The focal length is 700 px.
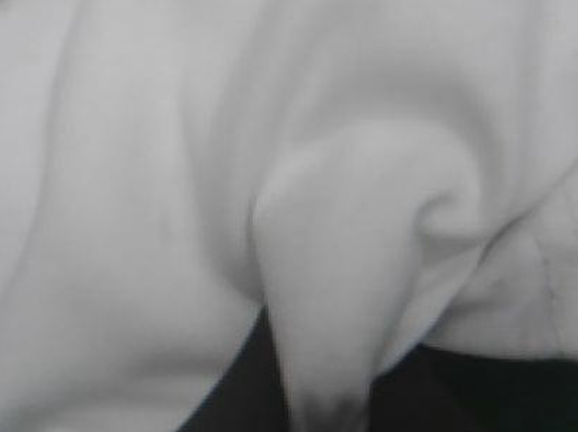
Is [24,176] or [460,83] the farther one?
[24,176]

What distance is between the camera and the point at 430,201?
102mm

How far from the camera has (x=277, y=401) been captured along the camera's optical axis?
89mm

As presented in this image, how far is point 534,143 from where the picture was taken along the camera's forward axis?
0.336 feet

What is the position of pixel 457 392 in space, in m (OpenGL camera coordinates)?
(0.031, -0.033, -0.133)

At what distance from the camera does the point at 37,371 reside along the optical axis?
0.469 feet

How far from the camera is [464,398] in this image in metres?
0.133

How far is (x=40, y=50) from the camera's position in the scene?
0.452ft

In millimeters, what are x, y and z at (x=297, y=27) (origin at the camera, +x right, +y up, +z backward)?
(1, 29, -109)

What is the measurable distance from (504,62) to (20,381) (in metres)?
0.110

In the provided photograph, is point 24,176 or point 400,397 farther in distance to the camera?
point 24,176

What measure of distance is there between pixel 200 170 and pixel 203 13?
2.7 cm

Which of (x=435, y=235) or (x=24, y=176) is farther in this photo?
(x=24, y=176)

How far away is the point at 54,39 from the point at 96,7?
14 mm

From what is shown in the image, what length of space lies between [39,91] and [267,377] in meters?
0.078

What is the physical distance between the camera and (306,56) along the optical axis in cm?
10.8

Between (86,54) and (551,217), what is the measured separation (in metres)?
0.086

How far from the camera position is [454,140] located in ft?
0.336

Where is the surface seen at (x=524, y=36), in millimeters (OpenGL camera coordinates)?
(34, 26, -100)

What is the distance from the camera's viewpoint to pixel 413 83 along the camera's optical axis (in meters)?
0.102
